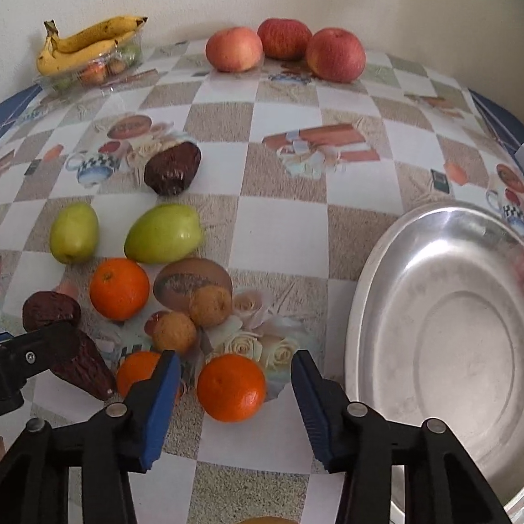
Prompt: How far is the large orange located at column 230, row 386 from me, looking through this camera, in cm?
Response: Looks like 12.5 centimetres.

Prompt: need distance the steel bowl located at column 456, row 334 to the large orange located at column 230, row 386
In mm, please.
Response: Looks like 158 millimetres.

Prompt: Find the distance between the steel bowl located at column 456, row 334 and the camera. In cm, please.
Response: The steel bowl located at column 456, row 334 sits about 14.6 centimetres away.

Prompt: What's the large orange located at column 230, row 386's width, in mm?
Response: 34 millimetres or so.

